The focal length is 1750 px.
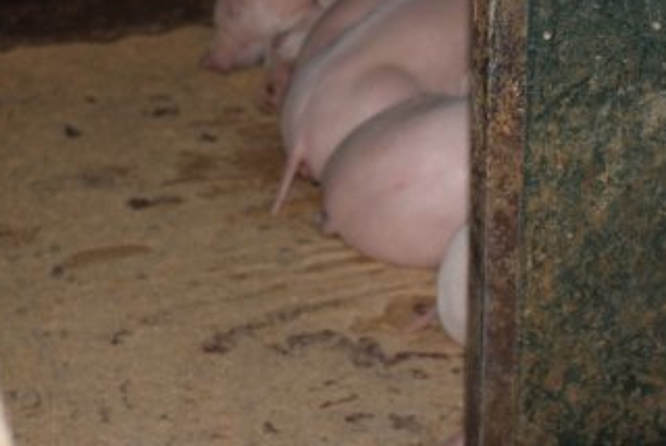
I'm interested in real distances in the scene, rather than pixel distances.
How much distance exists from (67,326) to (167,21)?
140cm

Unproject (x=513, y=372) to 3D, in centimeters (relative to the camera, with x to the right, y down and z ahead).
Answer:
(22, 18, 211)

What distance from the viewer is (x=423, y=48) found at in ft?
10.8

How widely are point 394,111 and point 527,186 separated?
1197 mm

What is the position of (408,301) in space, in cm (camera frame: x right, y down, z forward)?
(13, 14, 310)

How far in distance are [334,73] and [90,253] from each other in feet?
1.86

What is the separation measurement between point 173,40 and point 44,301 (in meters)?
1.25

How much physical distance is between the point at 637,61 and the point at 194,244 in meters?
1.50

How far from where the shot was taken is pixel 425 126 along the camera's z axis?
305 cm

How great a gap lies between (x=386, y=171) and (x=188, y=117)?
886 millimetres

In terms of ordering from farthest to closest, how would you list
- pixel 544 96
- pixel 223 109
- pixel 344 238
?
1. pixel 223 109
2. pixel 344 238
3. pixel 544 96

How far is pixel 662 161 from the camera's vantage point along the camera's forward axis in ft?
6.63

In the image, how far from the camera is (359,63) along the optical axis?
3.31m

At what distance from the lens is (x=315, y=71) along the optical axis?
11.0 feet

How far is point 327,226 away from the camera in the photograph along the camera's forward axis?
10.7 feet

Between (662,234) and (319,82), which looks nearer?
(662,234)

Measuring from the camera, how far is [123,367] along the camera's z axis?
2.92 meters

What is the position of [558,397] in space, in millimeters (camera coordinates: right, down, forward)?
(275, 212, 2148)

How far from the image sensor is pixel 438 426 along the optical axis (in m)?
2.74

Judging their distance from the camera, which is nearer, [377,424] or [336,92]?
[377,424]

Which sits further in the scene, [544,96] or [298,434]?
[298,434]

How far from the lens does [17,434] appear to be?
2782 millimetres

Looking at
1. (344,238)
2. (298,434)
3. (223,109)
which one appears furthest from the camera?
(223,109)
